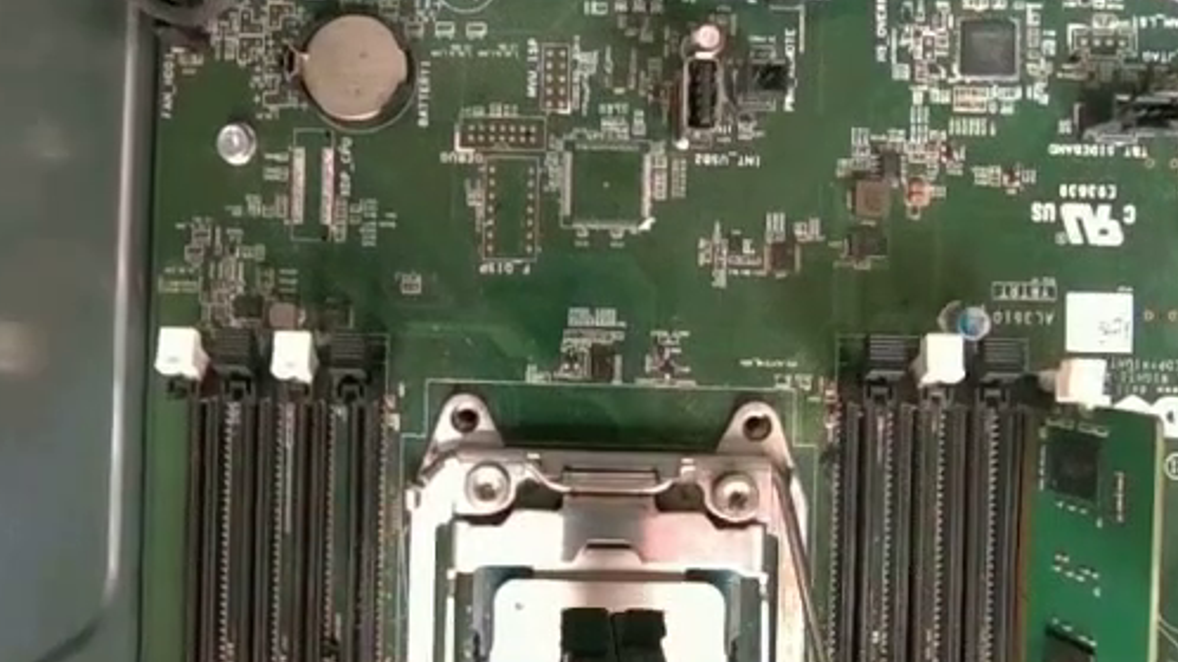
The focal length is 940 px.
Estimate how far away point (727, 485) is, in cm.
17.3
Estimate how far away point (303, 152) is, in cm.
18.3
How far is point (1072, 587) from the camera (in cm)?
16.1
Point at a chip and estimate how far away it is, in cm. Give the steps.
Pixel: (985, 39)
Edge pixels: (988, 17), (988, 79)
Span in the image = 79 - 17 = 62 px
Physical span ≈ 1.2 cm
Distance from the camera = focal length · physical span / span in the image = 940 · 1.2 / 62 = 18.2 cm
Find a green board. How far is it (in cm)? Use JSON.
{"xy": [528, 228], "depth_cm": 18.2}
